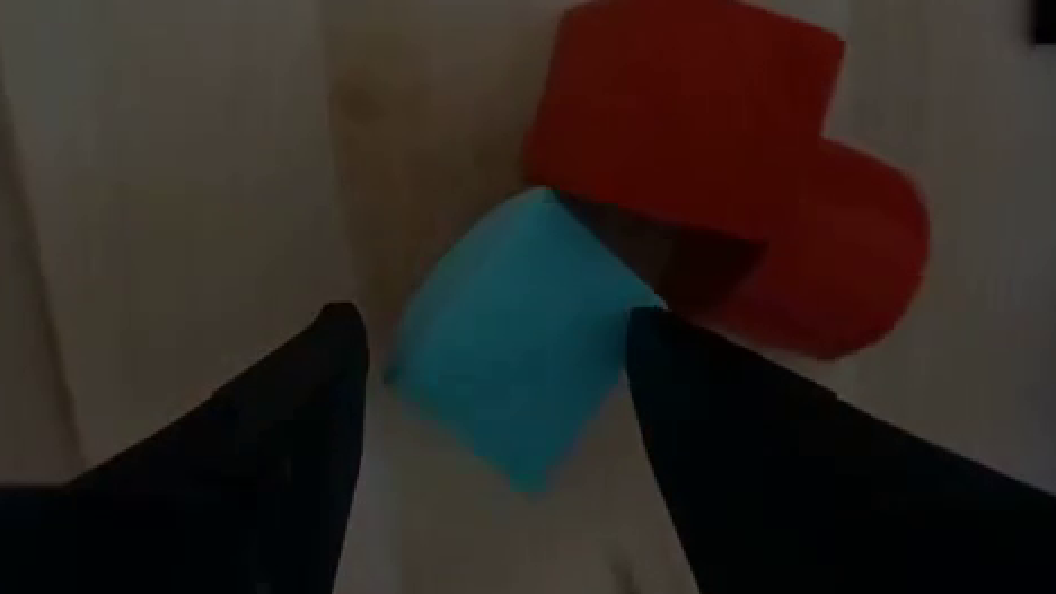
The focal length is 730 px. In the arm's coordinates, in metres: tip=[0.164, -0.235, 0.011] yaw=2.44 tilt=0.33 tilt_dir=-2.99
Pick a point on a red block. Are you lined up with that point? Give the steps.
Red block: pixel (687, 109)
Where the gripper would land: (510, 347)
Gap right in the image ≈ 0.020 m
Gap up in the image ≈ 0.035 m
Image right, in the arm's axes = (cos(yaw), sin(yaw)) = (cos(2.44), sin(2.44)) = (-0.764, 0.645)
Image up, in the arm's axes = (-sin(yaw), cos(yaw)) = (-0.645, -0.764)
Move = gap right × image right + gap up × image up = 0.020 × (-0.764, 0.645) + 0.035 × (-0.645, -0.764) = (-0.038, -0.014) m
Target = tip + move = (0.164, -0.235) + (-0.038, -0.014) = (0.126, -0.249) m
Distance to move = √((-0.038)² + (-0.014)²) = 0.040 m
Lined up (within 0.02 m)? 0.040 ≥ 0.02, so no
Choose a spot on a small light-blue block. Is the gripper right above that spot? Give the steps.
Small light-blue block: pixel (511, 333)
Where the gripper would land: (510, 347)
Gap right in the image ≈ -0.002 m
Gap up in the image ≈ 0.004 m
Image right, in the arm's axes = (cos(yaw), sin(yaw)) = (cos(2.44), sin(2.44)) = (-0.764, 0.645)
Image up, in the arm's axes = (-sin(yaw), cos(yaw)) = (-0.645, -0.764)
Move = gap right × image right + gap up × image up = -0.002 × (-0.764, 0.645) + 0.004 × (-0.645, -0.764) = (-0.001, -0.004) m
Target = tip + move = (0.164, -0.235) + (-0.001, -0.004) = (0.163, -0.239) m
Distance to move = √((-0.001)² + (-0.004)²) = 0.004 m
Lined up (within 0.02 m)? 0.004 < 0.02, so yes
